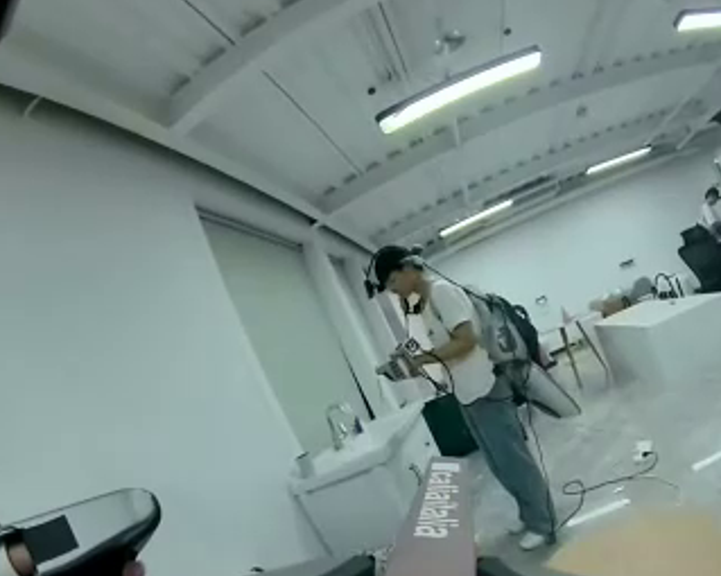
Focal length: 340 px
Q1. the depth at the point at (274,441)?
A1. Around 1497mm.

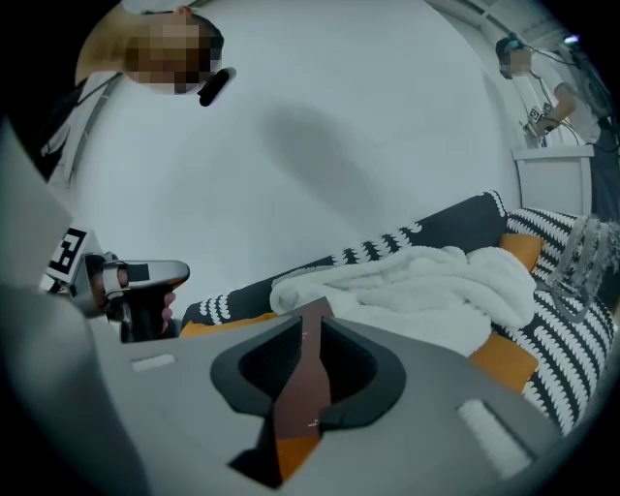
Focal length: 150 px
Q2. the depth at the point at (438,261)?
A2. Around 278mm.

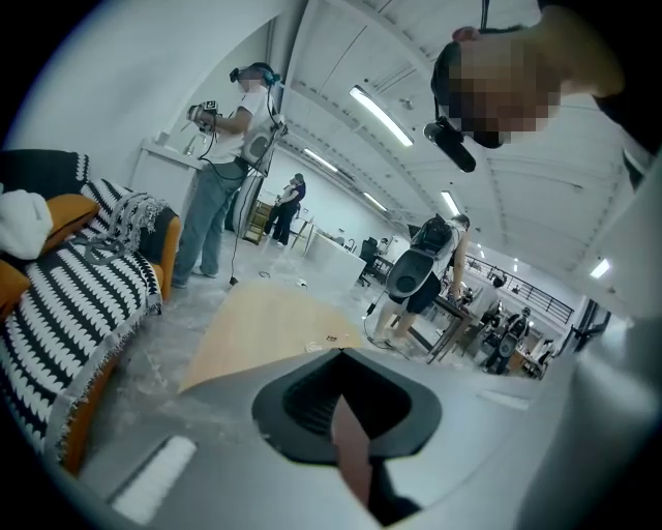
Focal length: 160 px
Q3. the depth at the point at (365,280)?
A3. Around 3660mm.

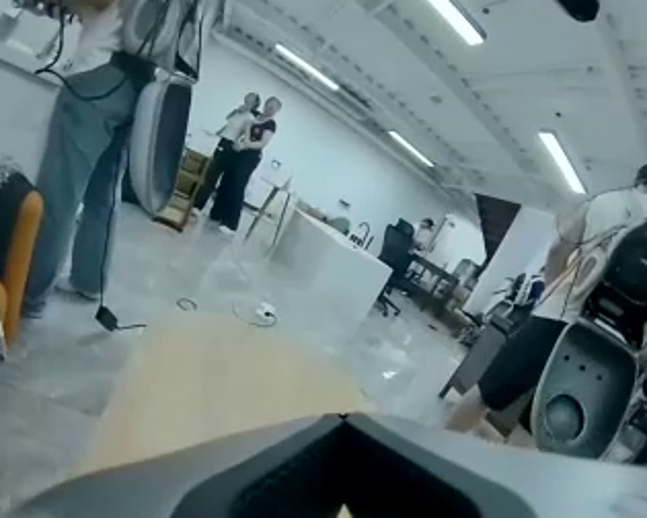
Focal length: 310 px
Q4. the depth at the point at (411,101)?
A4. Around 4123mm.

